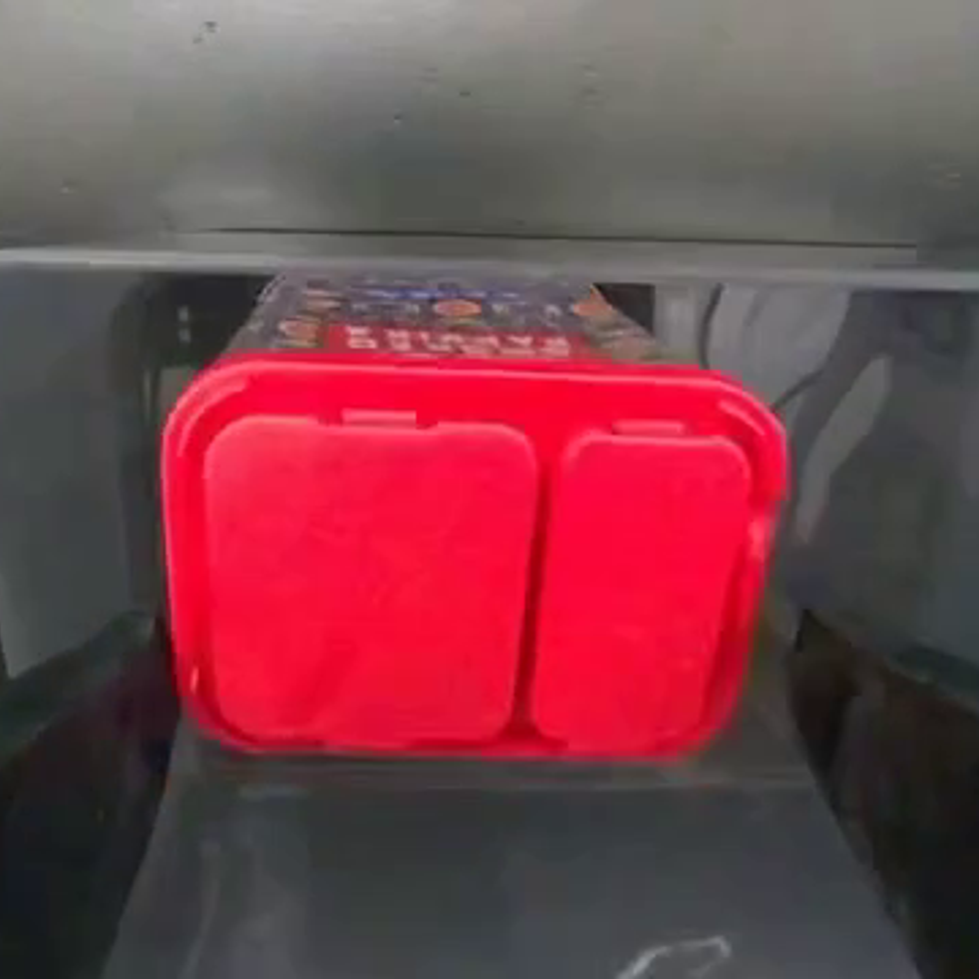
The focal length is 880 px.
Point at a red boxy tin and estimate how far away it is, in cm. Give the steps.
Position in the image: (477, 493)
Opposite edges: (168, 511), (772, 522)
Size in the image = √((772 − 168)² + (522 − 511)²) = 604 px
Physical size ≈ 5.7 cm
Distance from the camera = focal length × physical size ÷ size in the image = 880 × 5.7 ÷ 604 = 8.3 cm
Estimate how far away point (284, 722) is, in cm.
9.0
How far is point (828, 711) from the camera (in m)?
0.096
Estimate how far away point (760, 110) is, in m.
0.150
